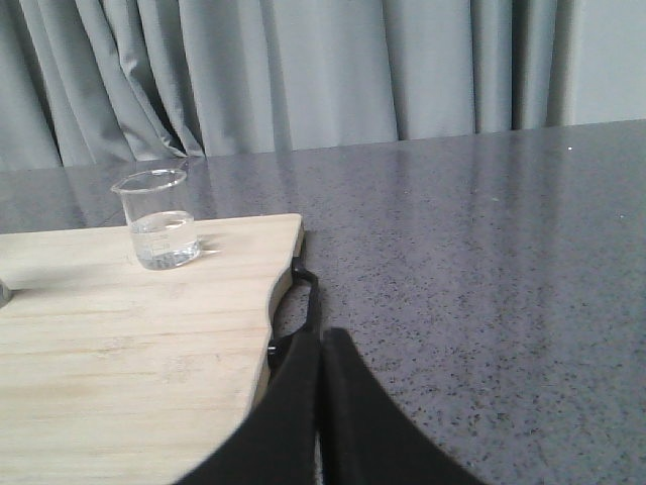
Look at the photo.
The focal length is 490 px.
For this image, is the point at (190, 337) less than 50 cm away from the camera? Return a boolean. True
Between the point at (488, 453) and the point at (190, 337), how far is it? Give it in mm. Around 155 mm
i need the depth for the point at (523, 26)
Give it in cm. Around 66.7 cm
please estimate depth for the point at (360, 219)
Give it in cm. Around 44.9 cm
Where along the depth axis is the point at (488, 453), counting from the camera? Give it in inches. Around 7.9 in
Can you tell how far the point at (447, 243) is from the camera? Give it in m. Around 0.385 m
